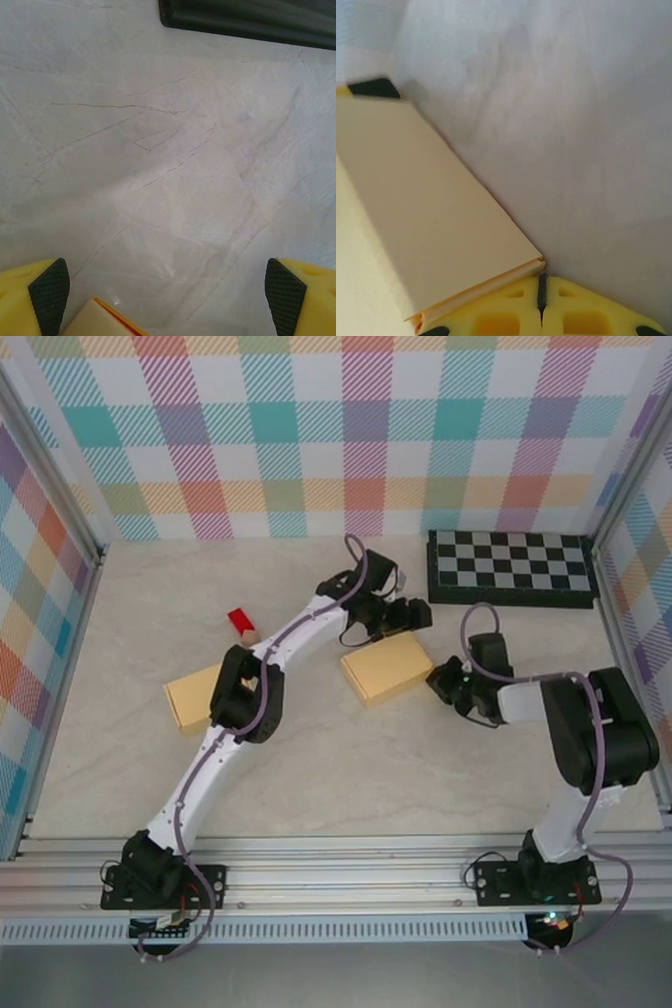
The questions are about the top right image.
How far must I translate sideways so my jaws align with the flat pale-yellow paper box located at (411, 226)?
Roughly 4 centimeters left.
